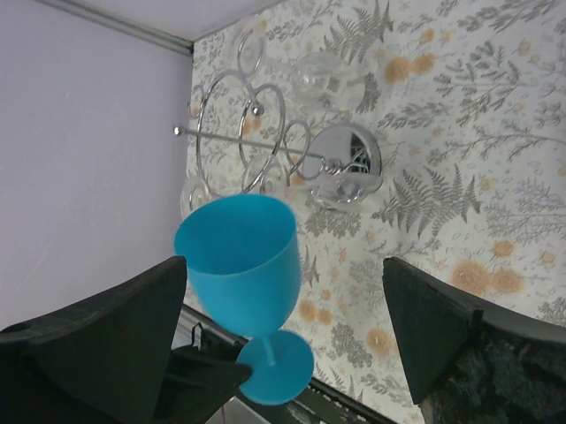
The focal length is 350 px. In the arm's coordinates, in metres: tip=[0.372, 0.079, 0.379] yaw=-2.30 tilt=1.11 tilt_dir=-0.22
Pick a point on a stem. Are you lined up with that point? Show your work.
Stem: at (271, 353)
Spot straight below the gripper: (503, 235)
Offset right in the image ≈ -0.126 m
Offset up in the image ≈ -0.104 m
Image right, in the arm's axes = (cos(yaw), sin(yaw)) = (cos(-2.30), sin(-2.30)) = (-0.666, -0.746)
Image up, in the arm's axes = (-sin(yaw), cos(yaw)) = (0.746, -0.666)
Move = offset right × image right + offset up × image up = -0.126 × (-0.666, -0.746) + (-0.104) × (0.746, -0.666) = (0.006, 0.163) m
New position = tip + move = (0.372, 0.079) + (0.006, 0.163) = (0.378, 0.242) m
Distance to move = √(0.006² + 0.163²) = 0.163 m
Lined up (within 0.02 m)? 0.163 ≥ 0.02, so no
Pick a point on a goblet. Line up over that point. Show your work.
Goblet: at (236, 242)
Spot straight below the gripper: (503, 235)
Offset right in the image ≈ -0.113 m
Offset up in the image ≈ -0.001 m
Image right, in the arm's axes = (cos(yaw), sin(yaw)) = (cos(-2.30), sin(-2.30)) = (-0.666, -0.746)
Image up, in the arm's axes = (-sin(yaw), cos(yaw)) = (0.746, -0.666)
Move = offset right × image right + offset up × image up = -0.113 × (-0.666, -0.746) + (-0.001) × (0.746, -0.666) = (0.075, 0.085) m
New position = tip + move = (0.372, 0.079) + (0.075, 0.085) = (0.447, 0.164) m
Distance to move = √(0.075² + 0.085²) = 0.113 m
Lined up already (within 0.02 m)? 0.113 ≥ 0.02, so no
